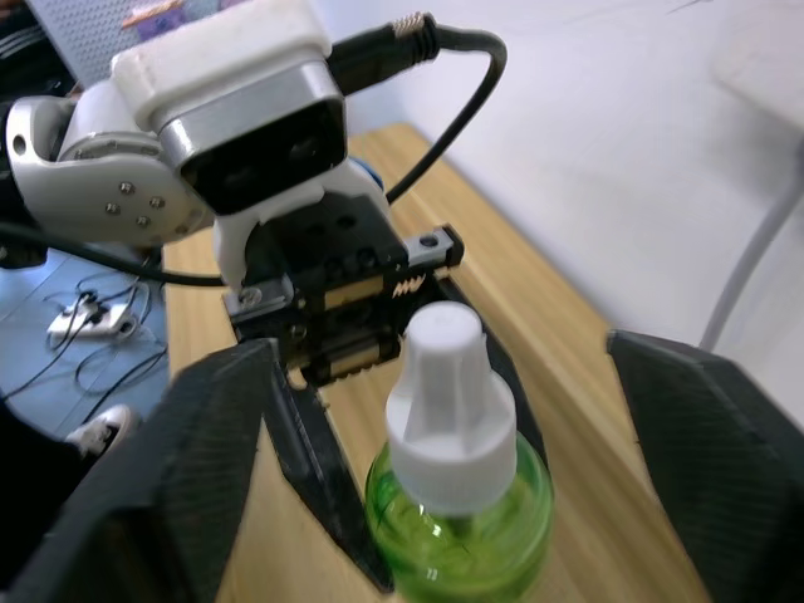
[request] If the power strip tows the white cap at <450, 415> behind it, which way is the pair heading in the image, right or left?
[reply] left
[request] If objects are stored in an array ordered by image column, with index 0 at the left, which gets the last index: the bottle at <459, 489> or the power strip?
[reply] the bottle
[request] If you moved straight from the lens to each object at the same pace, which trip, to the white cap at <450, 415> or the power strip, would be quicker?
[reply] the white cap
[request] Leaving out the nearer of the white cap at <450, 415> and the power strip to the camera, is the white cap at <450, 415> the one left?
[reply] no
